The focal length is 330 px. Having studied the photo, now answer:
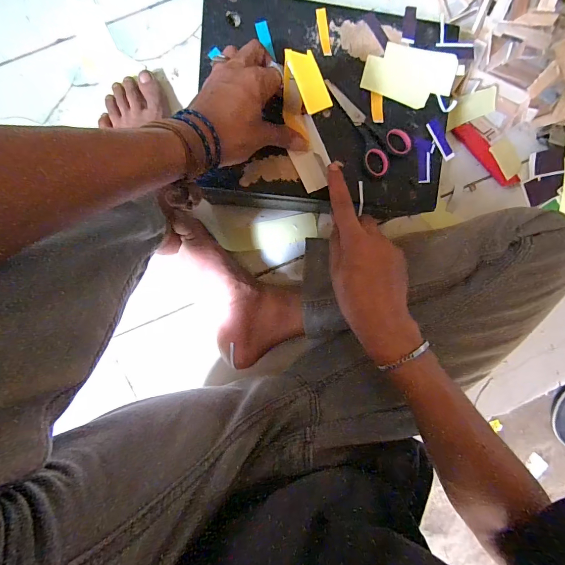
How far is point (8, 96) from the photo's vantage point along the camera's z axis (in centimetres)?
43.7

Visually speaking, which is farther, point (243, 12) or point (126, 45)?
point (126, 45)

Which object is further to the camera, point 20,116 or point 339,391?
point 20,116

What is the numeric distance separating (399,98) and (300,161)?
0.13m

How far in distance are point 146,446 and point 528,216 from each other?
18.84 inches

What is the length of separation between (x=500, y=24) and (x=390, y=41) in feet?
0.76

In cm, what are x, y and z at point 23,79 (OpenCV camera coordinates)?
(-34.9, -27.5, 43.5)

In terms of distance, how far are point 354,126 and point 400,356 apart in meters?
0.24

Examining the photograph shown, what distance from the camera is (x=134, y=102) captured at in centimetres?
42.8

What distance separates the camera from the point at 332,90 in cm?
34.2

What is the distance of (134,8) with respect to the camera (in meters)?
0.43

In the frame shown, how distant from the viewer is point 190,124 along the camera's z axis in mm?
241

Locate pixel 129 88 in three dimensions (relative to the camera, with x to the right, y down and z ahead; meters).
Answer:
(-0.205, -0.260, 0.430)

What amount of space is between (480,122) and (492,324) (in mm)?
309

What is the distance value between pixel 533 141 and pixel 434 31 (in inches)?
11.07

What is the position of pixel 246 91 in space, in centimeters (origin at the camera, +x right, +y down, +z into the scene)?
(-3.0, -15.9, 26.5)

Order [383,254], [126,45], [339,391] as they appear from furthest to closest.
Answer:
[126,45] → [339,391] → [383,254]

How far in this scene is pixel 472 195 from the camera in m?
0.51

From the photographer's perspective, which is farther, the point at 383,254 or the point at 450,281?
the point at 450,281

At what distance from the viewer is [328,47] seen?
0.34 metres

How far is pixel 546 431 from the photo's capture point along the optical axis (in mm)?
727

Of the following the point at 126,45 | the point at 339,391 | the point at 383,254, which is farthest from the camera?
the point at 126,45

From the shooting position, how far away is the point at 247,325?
44.9 cm
